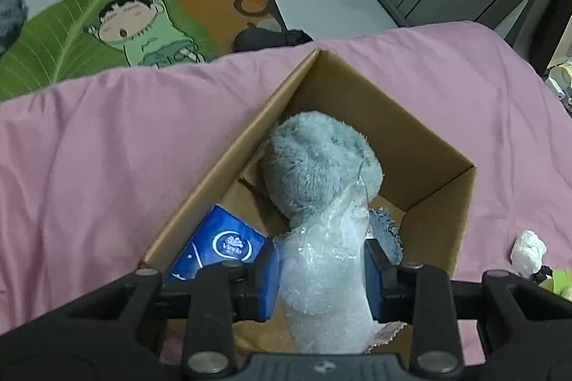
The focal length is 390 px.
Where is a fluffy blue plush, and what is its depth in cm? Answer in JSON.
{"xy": [317, 166], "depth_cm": 24.6}
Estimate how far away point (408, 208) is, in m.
0.346
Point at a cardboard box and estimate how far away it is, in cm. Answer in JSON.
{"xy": [438, 192], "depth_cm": 31.5}
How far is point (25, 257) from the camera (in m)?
0.198
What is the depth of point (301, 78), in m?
0.276
